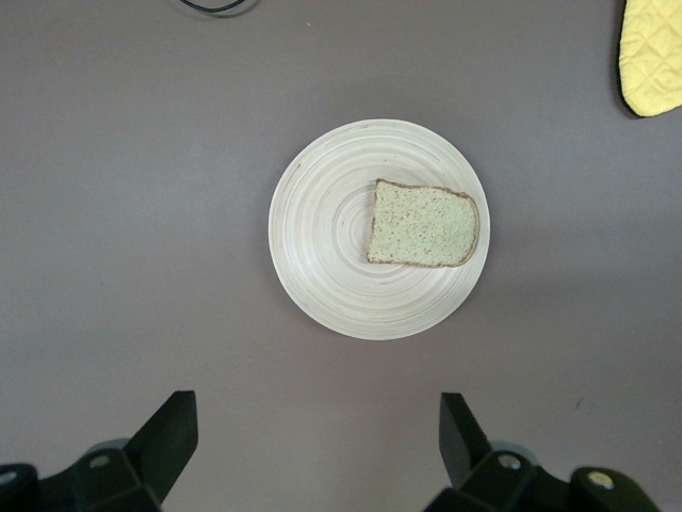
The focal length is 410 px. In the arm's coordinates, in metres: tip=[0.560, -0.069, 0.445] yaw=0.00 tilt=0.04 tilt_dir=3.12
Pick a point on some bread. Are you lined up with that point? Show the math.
Bread: at (424, 226)
Where the gripper would land: (350, 276)
Error right in the picture ≈ 0.103 m
Error up in the picture ≈ 0.070 m
Picture right, in the arm's axes = (cos(yaw), sin(yaw)) = (cos(0.00), sin(0.00)) = (1.000, 0.000)
Picture up, in the arm's axes = (-sin(yaw), cos(yaw)) = (0.000, 1.000)
Move = error right * picture right + error up * picture up = 0.103 * (1.000, 0.000) + 0.070 * (0.000, 1.000) = (0.103, 0.070) m
Target = tip + move = (0.560, -0.069) + (0.103, 0.070) = (0.663, 0.001) m
Distance to move = sqrt(0.103^2 + 0.070^2) = 0.125 m
Lined up (within 0.02 m)? 0.125 >= 0.02, so no
